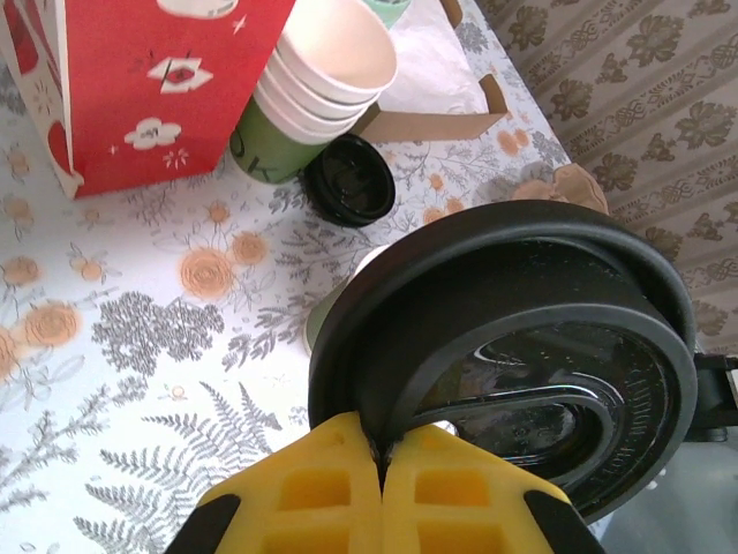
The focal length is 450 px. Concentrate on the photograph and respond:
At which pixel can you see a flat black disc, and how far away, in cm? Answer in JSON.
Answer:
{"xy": [349, 182], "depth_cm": 43.1}

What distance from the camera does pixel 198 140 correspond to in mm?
330

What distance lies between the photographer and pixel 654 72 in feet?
2.13

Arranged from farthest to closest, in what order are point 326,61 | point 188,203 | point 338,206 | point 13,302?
1. point 338,206
2. point 188,203
3. point 326,61
4. point 13,302

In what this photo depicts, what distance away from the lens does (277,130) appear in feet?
1.04

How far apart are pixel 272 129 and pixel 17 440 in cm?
25.0

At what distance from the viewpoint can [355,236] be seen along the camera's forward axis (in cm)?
44.1

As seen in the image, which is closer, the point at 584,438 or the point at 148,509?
the point at 584,438

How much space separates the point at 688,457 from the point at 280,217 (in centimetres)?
65.5

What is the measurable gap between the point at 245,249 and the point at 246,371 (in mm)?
100

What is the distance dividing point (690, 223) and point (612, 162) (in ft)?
0.50

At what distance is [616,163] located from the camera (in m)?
0.74

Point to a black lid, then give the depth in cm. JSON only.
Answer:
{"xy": [520, 345], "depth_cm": 8.4}

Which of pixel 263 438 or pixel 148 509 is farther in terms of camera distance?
pixel 263 438

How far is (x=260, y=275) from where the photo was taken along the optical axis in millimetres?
375

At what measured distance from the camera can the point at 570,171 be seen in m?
0.62

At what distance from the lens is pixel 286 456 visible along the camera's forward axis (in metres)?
0.07

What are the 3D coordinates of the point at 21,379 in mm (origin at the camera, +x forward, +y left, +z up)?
(271, 215, -62)

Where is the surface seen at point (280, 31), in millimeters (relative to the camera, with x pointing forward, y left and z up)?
(248, 51, 136)
